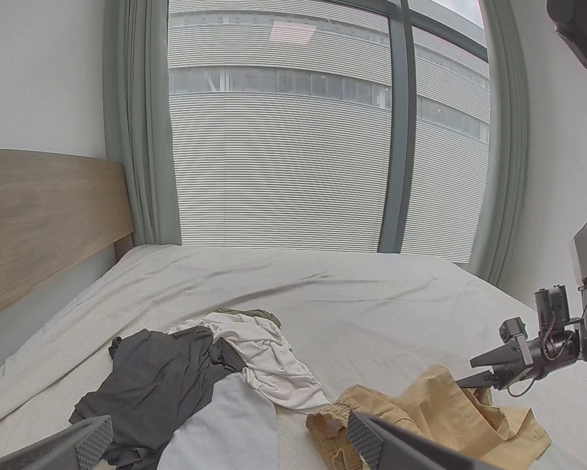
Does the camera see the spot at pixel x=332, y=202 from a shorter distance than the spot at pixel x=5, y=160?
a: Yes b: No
b
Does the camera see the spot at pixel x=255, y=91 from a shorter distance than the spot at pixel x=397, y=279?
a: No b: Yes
a
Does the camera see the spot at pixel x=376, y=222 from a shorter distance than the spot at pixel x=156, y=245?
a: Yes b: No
b
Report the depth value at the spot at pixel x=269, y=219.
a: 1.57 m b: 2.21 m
a
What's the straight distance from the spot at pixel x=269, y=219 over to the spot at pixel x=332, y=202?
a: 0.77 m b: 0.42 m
b
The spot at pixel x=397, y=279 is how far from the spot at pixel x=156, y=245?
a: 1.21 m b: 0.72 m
a
